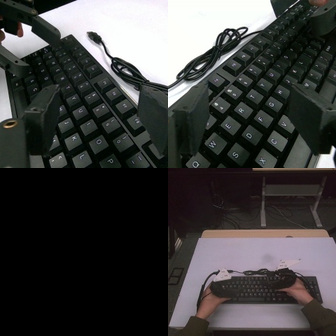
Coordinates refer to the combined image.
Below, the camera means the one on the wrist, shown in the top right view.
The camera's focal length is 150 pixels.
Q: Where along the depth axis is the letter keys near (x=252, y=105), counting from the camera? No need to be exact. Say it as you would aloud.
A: One hundred forty-six millimetres.
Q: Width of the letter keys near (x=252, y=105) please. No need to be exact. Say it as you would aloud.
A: Fifteen millimetres.
